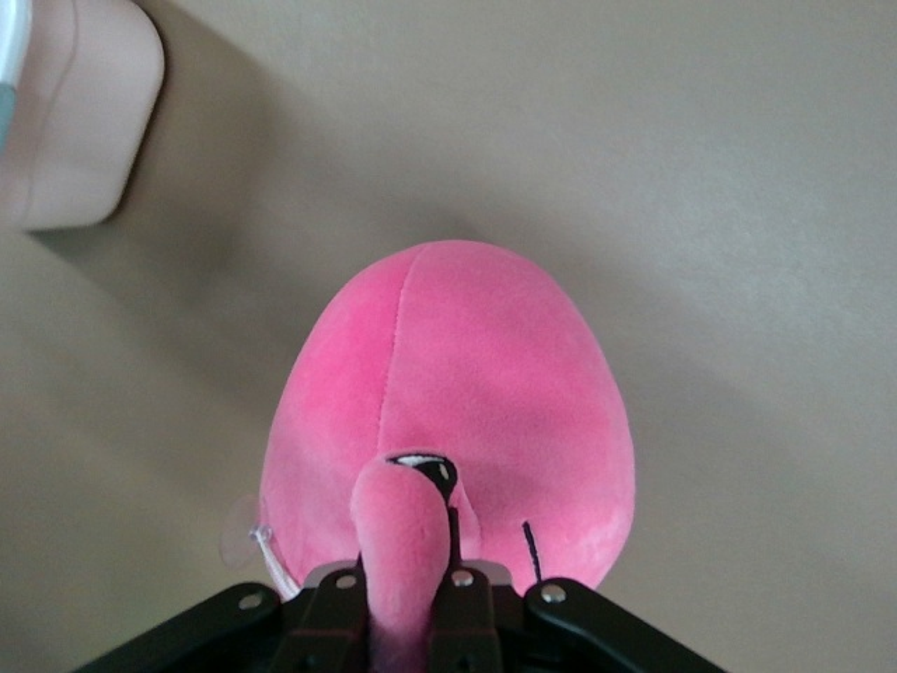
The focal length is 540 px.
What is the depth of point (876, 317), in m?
0.331
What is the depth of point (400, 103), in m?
0.395
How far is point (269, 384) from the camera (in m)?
0.475
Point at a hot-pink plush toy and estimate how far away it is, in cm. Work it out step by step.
Position in the image: (450, 351)
Edge pixels: (269, 528), (606, 366)
Apparent size = √((606 - 269)² + (528 - 366)²) = 374 px
Physical size ≈ 12.7 cm
Distance = focal length · physical size / apparent size = 540 · 12.7 / 374 = 18.3 cm
